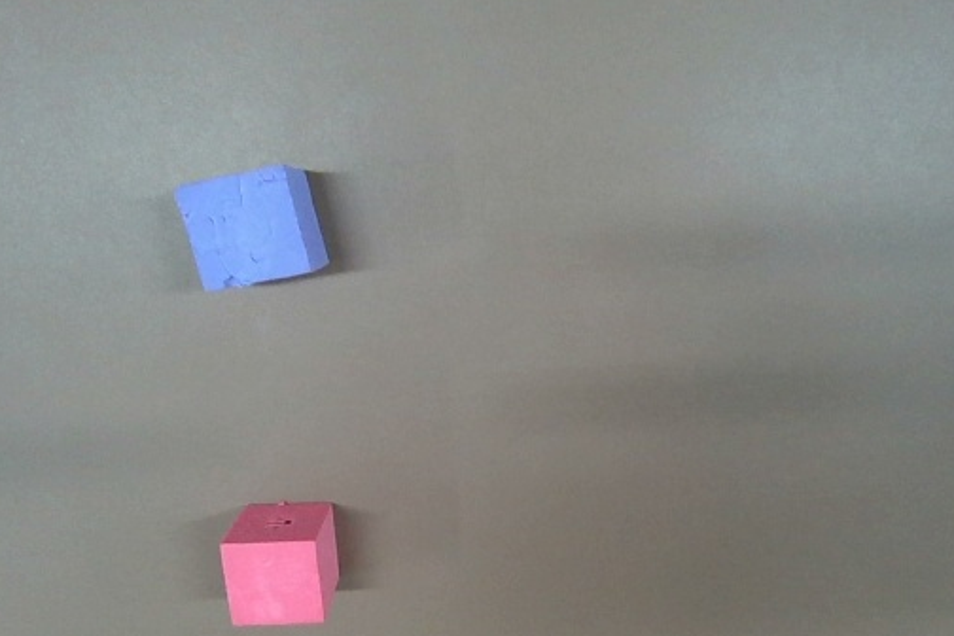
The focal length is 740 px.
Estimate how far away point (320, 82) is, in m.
0.438
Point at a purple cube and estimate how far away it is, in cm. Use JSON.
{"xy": [250, 222], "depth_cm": 40.4}
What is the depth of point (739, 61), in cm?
44.9
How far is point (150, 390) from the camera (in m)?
0.486
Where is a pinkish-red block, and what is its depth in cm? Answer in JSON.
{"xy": [281, 547], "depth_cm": 46.0}
